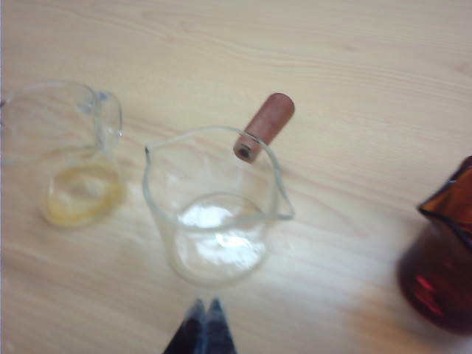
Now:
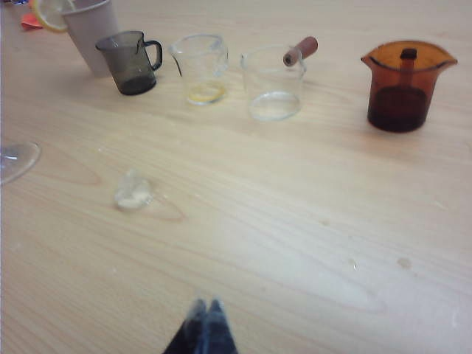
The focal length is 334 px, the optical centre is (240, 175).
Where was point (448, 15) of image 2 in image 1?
[456, 30]
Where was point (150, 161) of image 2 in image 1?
out of view
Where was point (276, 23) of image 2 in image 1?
[207, 22]
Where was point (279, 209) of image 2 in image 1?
out of view
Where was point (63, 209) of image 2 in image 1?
out of view
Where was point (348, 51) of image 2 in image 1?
[329, 97]
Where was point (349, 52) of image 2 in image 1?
[331, 99]
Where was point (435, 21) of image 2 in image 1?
[442, 42]
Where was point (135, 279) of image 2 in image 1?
out of view
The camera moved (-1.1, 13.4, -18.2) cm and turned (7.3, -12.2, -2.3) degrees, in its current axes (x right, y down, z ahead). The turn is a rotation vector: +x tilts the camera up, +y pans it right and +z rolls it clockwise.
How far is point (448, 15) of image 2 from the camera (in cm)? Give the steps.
Same point in image 1: (456, 30)
Lens distortion: small
Without the rotation = (456, 30) rotated by (-7.3, 12.2, 2.3) degrees = (566, 68)
Parallax in x = 566 − 448 = 118 px
Pixels from centre = 566 − 240 = 326 px
Depth = (focal length × move right − pixels from centre × move ahead) / parallax = (334 × (-1.1) − 326 × (-18.2)) / 118 = (-367.4 − (-5933.2)) / 118 = 5565.8 / 118 = 47.2 cm
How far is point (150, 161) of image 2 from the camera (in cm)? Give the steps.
Same point in image 1: out of view, so can't triangulate
Estimated depth ≈ 32.4 cm
